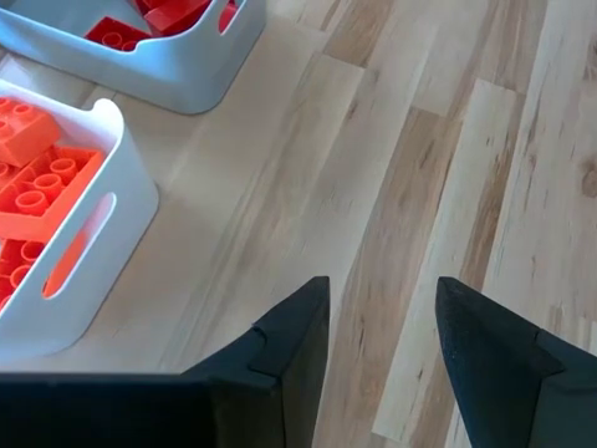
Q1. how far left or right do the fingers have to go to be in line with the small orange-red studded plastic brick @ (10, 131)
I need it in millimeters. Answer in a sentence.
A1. The lateral move that lines the hand up with the small orange-red studded plastic brick @ (10, 131) is 201 mm to the left.

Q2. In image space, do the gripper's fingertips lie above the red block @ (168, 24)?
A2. No.

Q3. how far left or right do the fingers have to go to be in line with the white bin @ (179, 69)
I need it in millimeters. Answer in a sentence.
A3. The lateral move that lines the hand up with the white bin @ (179, 69) is 115 mm to the left.

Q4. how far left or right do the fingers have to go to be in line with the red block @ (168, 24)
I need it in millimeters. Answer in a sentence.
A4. The lateral move that lines the hand up with the red block @ (168, 24) is 141 mm to the left.

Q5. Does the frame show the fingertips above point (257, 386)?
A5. Yes.

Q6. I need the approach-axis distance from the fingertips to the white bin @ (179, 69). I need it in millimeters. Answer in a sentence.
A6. The along-axis distance from the fingertips to the white bin @ (179, 69) works out to 162 mm.

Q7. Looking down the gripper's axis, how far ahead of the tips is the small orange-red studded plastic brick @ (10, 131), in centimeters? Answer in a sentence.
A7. The forward distance from the fingertips along the approach axis to the small orange-red studded plastic brick @ (10, 131) is 13.0 cm.

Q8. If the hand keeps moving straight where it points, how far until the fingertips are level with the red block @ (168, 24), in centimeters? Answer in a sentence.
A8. In the pointing direction, the distance still to close between the jaws and the red block @ (168, 24) is 21.8 cm.

